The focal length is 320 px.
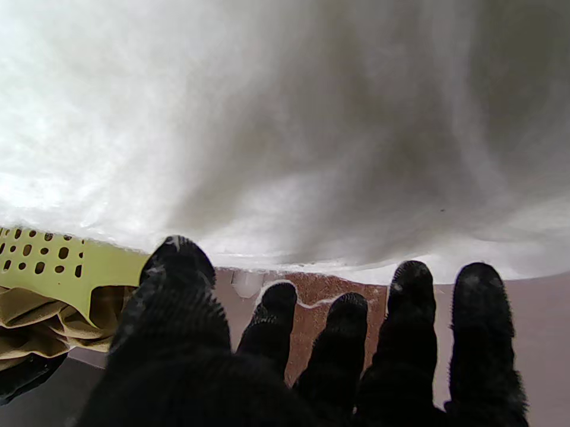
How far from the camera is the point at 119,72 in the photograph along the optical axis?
2.51 inches

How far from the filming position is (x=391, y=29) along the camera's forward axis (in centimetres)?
5.3

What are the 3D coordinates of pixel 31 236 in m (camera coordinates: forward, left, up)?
(0.367, 0.271, -0.025)

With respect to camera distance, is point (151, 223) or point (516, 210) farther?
point (151, 223)

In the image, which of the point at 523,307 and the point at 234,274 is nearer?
the point at 523,307

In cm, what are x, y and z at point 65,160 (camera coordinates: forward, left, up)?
(9.0, 5.7, 1.4)

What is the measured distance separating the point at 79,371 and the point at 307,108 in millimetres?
805

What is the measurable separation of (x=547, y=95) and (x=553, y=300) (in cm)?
42.8

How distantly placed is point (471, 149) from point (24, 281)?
16.35 inches

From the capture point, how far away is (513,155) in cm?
7.7

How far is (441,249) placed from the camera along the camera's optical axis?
13.7 cm

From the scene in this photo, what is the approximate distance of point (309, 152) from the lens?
0.08 metres

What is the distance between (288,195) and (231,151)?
2.6cm

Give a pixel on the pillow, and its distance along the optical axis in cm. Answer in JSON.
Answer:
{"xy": [318, 130], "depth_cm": 7.5}

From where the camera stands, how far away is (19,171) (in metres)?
0.10

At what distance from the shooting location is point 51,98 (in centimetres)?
7.0

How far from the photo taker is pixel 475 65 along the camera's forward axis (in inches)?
2.24

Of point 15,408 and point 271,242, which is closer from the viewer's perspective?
point 271,242
